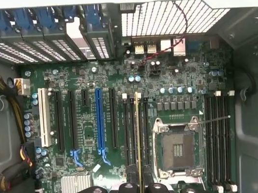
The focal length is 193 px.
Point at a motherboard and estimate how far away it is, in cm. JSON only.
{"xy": [86, 131], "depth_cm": 29.4}
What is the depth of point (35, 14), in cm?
17.0
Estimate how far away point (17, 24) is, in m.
0.18
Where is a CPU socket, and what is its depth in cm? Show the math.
Pixel: (176, 150)
Endpoints: (176, 123), (178, 181)
Size in the image = √((178 − 176)² + (181 − 123)²) = 58 px
Actual size ≈ 8.8 cm
Depth = focal length × actual size / size in the image = 193 × 8.8 / 58 = 29.3 cm
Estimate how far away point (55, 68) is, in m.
0.29
